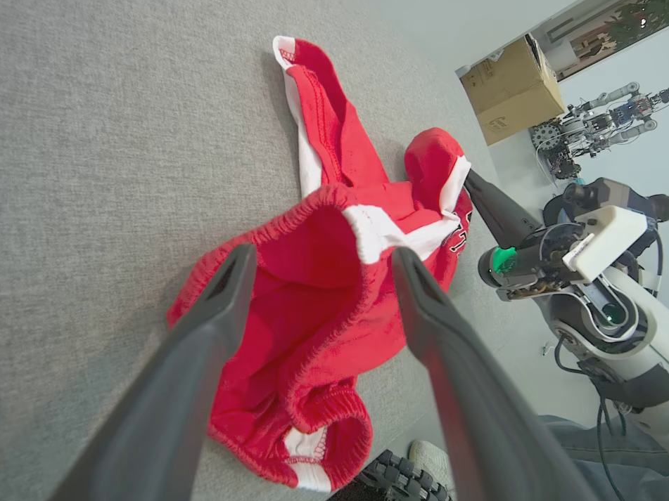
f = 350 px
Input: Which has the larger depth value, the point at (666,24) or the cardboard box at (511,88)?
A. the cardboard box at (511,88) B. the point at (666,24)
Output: B.
